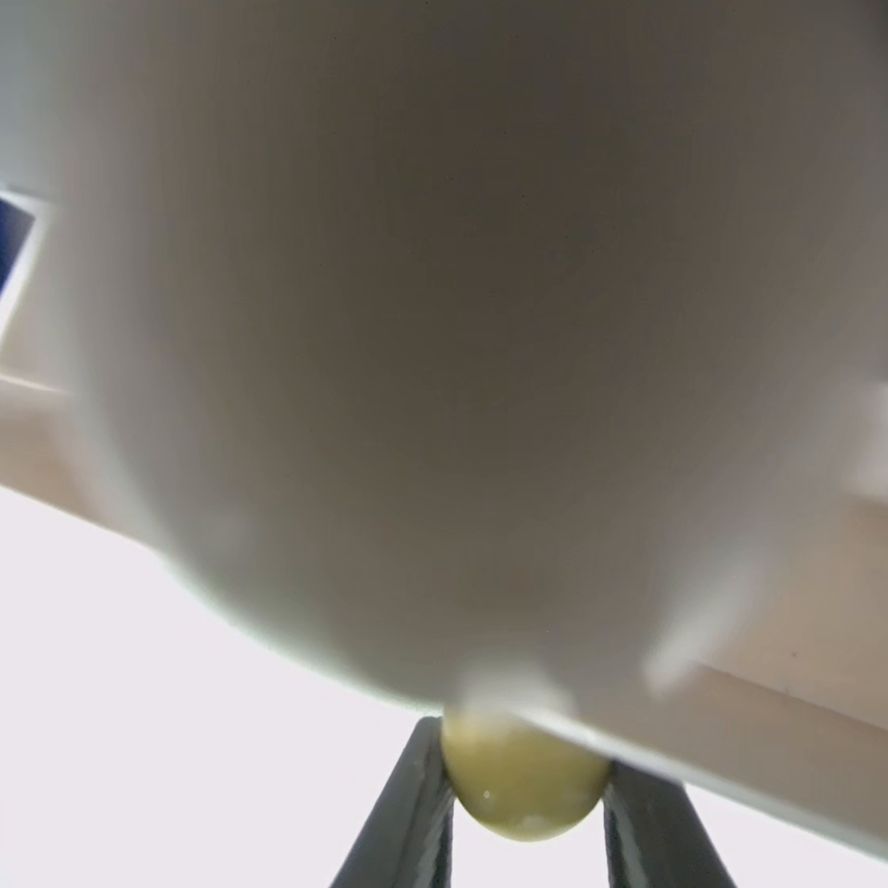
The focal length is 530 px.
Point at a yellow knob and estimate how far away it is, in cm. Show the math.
Pixel: (529, 783)
Opposite edges: (442, 748), (589, 812)
Span in pixels = sqrt((589 - 442)**2 + (812 - 748)**2) = 160 px
Real span ~ 2.1 cm
Distance from the camera = focal length * real span / span in pixels = 530 * 2.1 / 160 = 7.0 cm
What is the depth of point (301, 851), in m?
0.20
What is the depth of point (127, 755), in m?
0.22
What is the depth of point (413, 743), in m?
0.08
